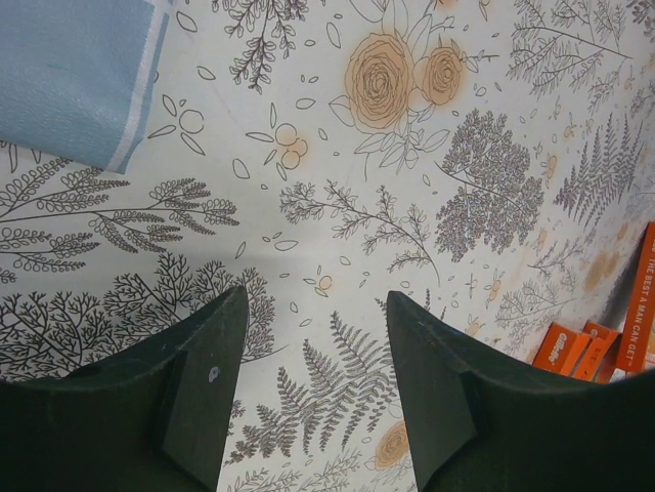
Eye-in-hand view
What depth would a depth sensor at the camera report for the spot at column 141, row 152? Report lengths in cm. 12.7 cm
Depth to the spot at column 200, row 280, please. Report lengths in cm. 15.3 cm
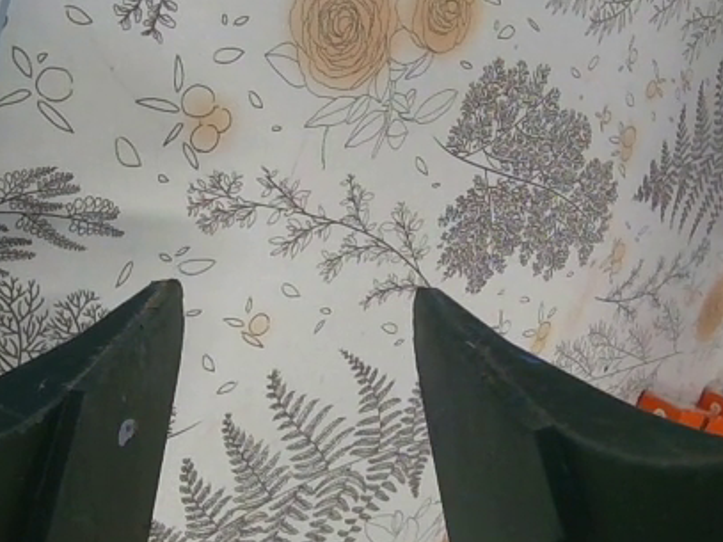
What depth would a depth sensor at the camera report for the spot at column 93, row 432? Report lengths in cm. 8.9 cm
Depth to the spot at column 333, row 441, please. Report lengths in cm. 25.5 cm
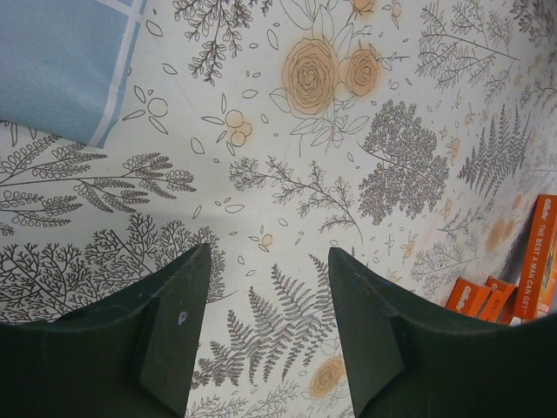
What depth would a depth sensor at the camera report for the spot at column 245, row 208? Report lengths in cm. 18.3 cm
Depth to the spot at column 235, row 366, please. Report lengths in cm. 21.6 cm
